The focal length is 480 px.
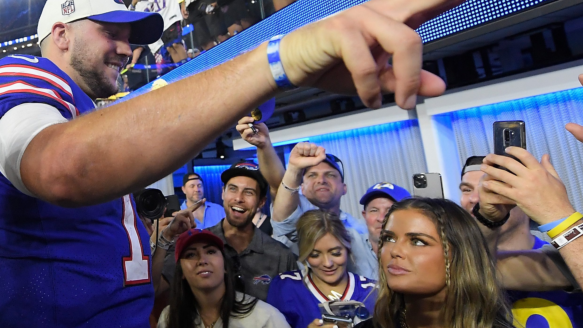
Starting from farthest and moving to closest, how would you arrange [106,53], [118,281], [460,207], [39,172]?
[460,207] → [106,53] → [118,281] → [39,172]

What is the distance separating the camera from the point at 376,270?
10.3ft

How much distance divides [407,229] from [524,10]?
8.77 feet

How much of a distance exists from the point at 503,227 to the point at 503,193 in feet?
3.60

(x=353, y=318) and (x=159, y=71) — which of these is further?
(x=159, y=71)

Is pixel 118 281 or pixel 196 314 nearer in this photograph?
pixel 118 281

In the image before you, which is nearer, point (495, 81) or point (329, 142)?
point (495, 81)

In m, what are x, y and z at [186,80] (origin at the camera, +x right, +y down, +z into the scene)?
(-0.13, -0.11, 0.64)

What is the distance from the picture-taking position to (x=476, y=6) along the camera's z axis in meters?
3.97

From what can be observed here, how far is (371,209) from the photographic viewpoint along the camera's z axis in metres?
3.22

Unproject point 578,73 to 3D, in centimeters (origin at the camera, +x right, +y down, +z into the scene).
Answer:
(248, -78, 401)

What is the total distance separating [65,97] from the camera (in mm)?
943

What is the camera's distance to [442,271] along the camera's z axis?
1.73m

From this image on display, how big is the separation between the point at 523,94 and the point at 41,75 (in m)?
4.46

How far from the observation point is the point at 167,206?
3.21m

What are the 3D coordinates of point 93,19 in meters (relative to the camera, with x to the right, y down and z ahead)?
(-0.52, -0.38, 1.33)

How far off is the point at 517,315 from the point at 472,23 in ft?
9.11

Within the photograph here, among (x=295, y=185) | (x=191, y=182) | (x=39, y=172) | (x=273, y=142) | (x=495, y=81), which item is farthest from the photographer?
(x=273, y=142)

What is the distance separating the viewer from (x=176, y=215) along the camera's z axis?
2.70m

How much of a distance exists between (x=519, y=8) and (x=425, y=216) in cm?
264

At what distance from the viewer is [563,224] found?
130 centimetres

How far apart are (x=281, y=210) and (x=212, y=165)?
5990mm

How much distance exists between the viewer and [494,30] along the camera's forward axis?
3.85 m
